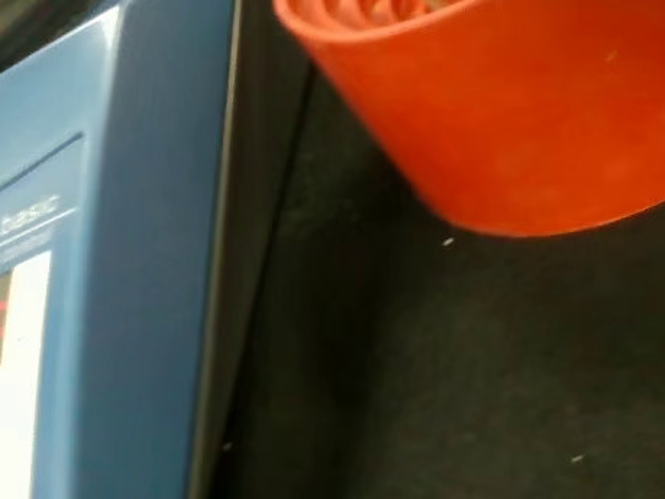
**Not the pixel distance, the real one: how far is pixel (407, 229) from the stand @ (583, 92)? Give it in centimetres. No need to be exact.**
About 6 centimetres

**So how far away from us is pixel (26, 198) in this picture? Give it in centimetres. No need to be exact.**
About 15 centimetres

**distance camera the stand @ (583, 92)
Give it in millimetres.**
About 130 millimetres

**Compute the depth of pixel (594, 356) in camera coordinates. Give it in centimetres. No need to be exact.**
About 13 centimetres

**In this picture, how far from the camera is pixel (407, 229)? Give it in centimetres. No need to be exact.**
About 18 centimetres

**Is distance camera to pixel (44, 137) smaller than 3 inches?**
No

